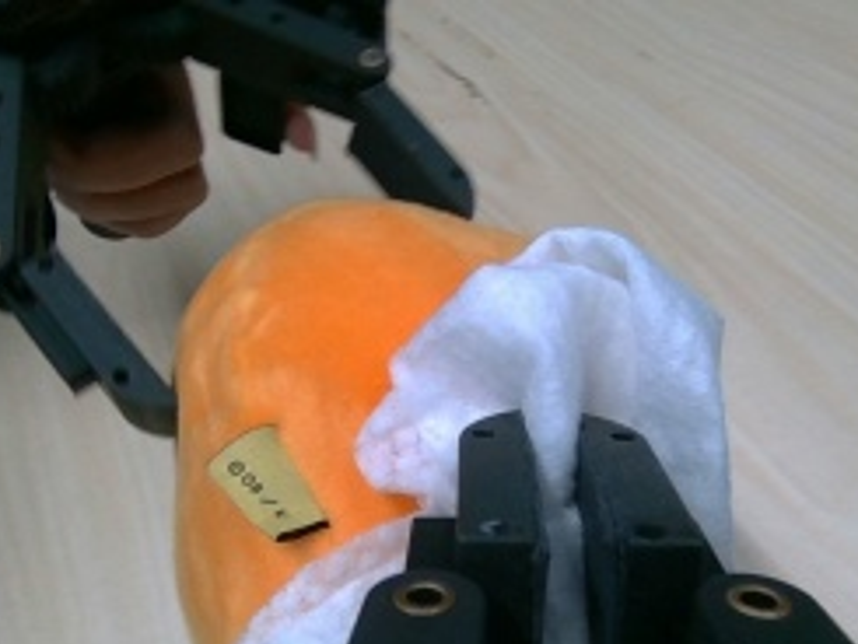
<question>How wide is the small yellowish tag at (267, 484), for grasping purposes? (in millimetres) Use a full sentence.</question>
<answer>The true width of the small yellowish tag at (267, 484) is 10 mm.</answer>
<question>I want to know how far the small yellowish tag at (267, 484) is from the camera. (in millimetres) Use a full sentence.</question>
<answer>The small yellowish tag at (267, 484) appears at a camera distance of 112 mm.</answer>
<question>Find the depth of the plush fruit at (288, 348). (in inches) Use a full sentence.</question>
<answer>Seen from the camera, the plush fruit at (288, 348) lies at a depth of 5.0 in.</answer>
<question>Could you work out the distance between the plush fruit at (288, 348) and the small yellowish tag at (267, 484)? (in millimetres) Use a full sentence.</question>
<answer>The distance from the plush fruit at (288, 348) to the small yellowish tag at (267, 484) is 27 mm.</answer>
